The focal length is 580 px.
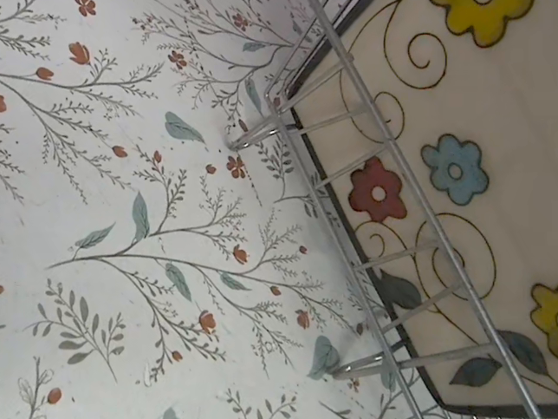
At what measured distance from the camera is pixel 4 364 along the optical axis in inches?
9.49

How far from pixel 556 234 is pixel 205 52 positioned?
24.0cm

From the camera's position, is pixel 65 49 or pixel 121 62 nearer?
pixel 65 49

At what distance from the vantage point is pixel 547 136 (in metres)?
0.297

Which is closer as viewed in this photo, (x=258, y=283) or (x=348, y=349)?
(x=258, y=283)

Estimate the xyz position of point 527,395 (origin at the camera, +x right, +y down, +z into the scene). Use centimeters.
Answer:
(10.1, 7.5, 30.2)

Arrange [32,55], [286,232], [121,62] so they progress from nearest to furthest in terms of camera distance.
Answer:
[32,55] < [121,62] < [286,232]

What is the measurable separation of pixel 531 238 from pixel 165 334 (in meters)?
0.179

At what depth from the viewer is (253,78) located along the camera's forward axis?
457mm

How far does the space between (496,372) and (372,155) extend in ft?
0.411

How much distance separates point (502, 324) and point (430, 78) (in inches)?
4.85

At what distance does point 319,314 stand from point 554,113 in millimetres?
177

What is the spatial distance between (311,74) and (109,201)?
0.158 metres

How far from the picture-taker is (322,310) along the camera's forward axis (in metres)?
0.409

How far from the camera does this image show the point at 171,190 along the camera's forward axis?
0.352 metres

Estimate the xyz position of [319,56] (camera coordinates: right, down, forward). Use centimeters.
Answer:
(2.0, -8.9, 38.4)

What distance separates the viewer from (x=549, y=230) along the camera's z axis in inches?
12.27

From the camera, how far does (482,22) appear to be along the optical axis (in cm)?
30.1

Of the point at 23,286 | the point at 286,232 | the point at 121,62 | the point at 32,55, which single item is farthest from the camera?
the point at 286,232

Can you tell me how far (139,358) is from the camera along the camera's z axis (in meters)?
0.294

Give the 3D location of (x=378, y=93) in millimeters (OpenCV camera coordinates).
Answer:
(50, -62, 362)

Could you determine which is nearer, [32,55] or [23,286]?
[23,286]

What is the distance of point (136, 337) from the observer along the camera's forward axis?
0.297 metres
